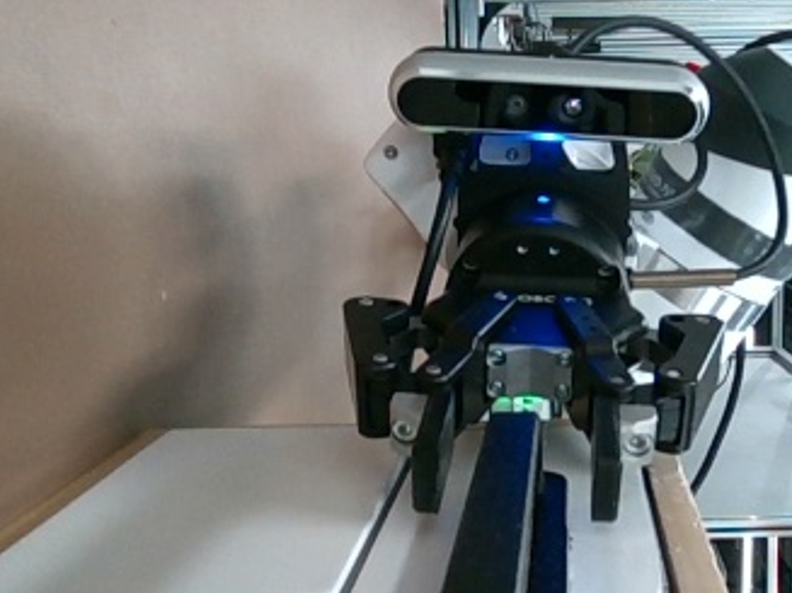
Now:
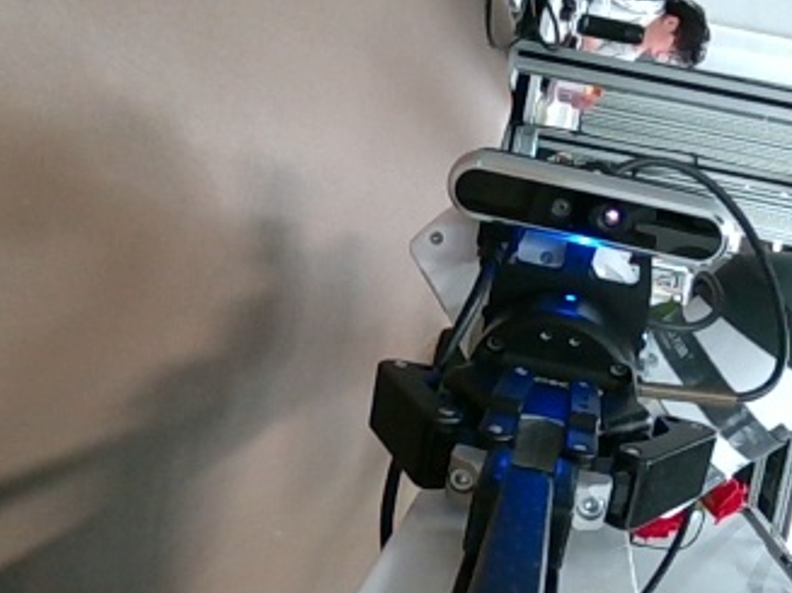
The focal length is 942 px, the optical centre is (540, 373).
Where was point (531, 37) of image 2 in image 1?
out of view
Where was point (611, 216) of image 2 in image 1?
moved
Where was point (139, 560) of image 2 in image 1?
[131, 301]
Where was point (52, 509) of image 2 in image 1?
[8, 199]
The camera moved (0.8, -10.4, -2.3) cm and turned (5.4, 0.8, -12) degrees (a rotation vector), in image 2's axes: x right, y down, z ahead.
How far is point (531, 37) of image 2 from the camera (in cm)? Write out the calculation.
Match in image 1: out of view, so can't triangulate
Estimated depth ≈ 134.4 cm
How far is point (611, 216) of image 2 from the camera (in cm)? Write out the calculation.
Match in image 1: it moved, so can't triangulate
Estimated depth ≈ 35.4 cm
